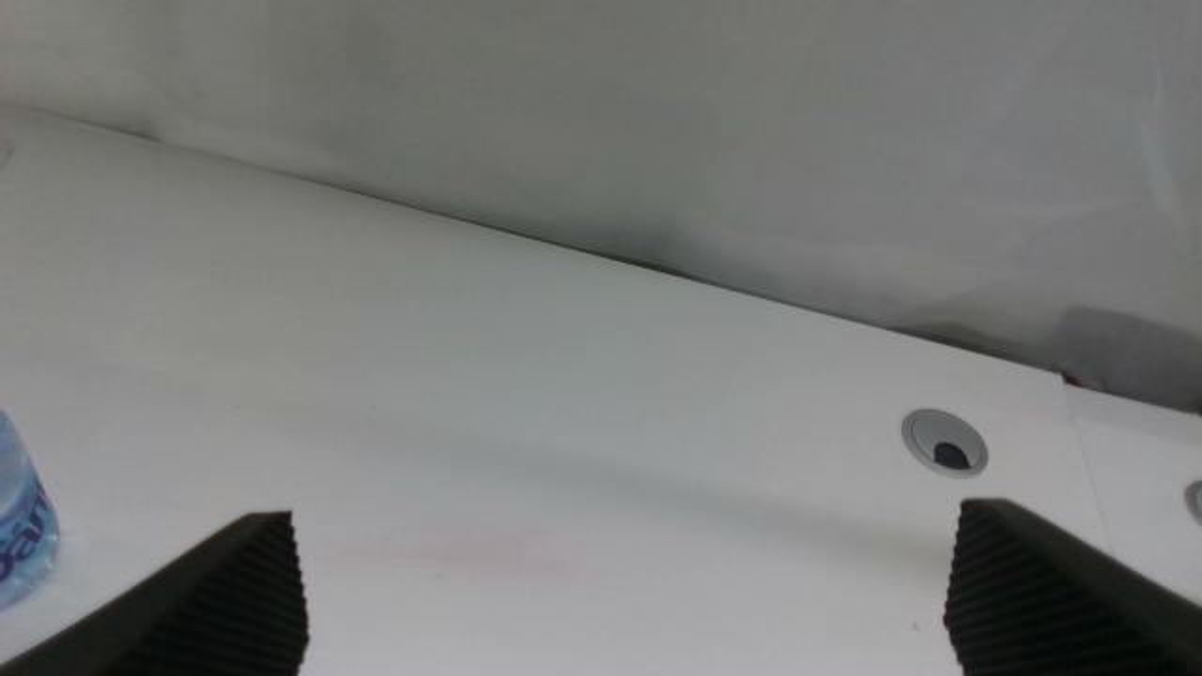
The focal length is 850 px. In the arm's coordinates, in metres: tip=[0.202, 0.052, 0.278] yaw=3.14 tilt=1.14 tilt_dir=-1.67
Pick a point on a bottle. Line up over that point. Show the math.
Bottle: at (27, 509)
Going straight down, the gripper lands: below the image
Gap right in the image ≈ -0.201 m
Gap up in the image ≈ 0.139 m
Image right, in the arm's axes = (cos(yaw), sin(yaw)) = (cos(3.14), sin(3.14)) = (-1.000, 0.002)
Image up, in the arm's axes = (-sin(yaw), cos(yaw)) = (-0.002, -1.000)
Move = gap right × image right + gap up × image up = -0.201 × (-1.000, 0.002) + 0.139 × (-0.002, -1.000) = (0.201, -0.139) m
New position = tip + move = (0.202, 0.052) + (0.201, -0.139) = (0.403, -0.087) m
Distance to move = √(0.201² + (-0.139)²) = 0.244 m
Lined up before the move (within 0.02 m)? 0.244 ≥ 0.02, so no
